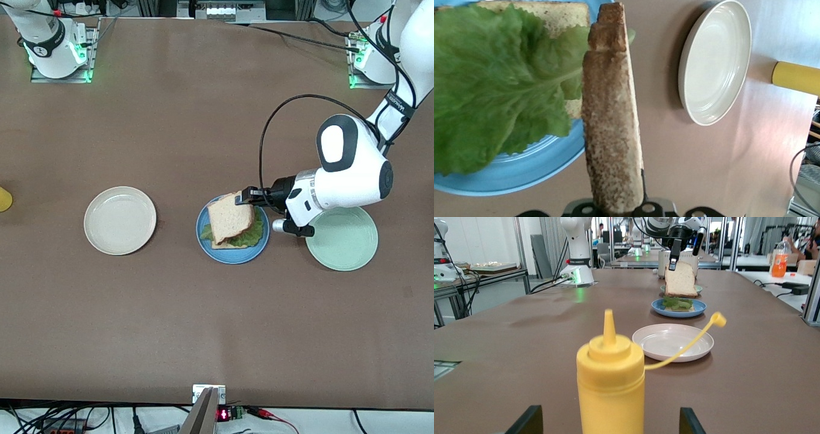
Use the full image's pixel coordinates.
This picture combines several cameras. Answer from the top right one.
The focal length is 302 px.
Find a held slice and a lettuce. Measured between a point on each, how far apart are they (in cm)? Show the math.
Held slice: at (613, 132), depth ≈ 10.6 cm
Lettuce: at (479, 84), depth ≈ 20.0 cm
Difference in the image plane ≈ 10.0 cm
Depth difference = 20.0 - 10.6 = 9.4 cm
Straight-line distance = √(difference in the image plane² + depth difference²) = √(10.0² + 9.4²) = 13.7 cm
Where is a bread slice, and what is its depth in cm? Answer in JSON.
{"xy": [541, 12], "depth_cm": 23.5}
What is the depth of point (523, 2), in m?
0.226
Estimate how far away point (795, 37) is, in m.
0.830
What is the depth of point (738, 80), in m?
0.551
